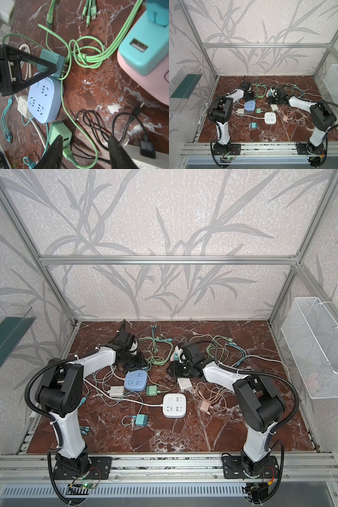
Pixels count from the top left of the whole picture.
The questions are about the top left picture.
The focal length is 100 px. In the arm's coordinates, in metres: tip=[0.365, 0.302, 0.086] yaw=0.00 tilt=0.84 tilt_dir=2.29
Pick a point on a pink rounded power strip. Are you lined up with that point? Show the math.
Pink rounded power strip: pixel (157, 87)
Where the gripper would land if it went straight down: (110, 123)
Gap right in the picture ≈ 0.064 m
Gap up in the picture ≈ 0.048 m
Picture right, in the arm's axes = (cos(yaw), sin(yaw)) = (cos(0.00), sin(0.00)) = (1.000, 0.000)
Picture up, in the arm's axes = (-sin(yaw), cos(yaw)) = (0.000, 1.000)
Move = gap right × picture right + gap up × picture up = 0.064 × (1.000, 0.000) + 0.048 × (0.000, 1.000) = (0.064, 0.048) m
Goal = tip + move = (0.365, 0.302) + (0.064, 0.048) = (0.429, 0.350) m
Length of the move = √(0.064² + 0.048²) = 0.080 m
Lined up (within 0.02 m)? 0.080 ≥ 0.02, so no
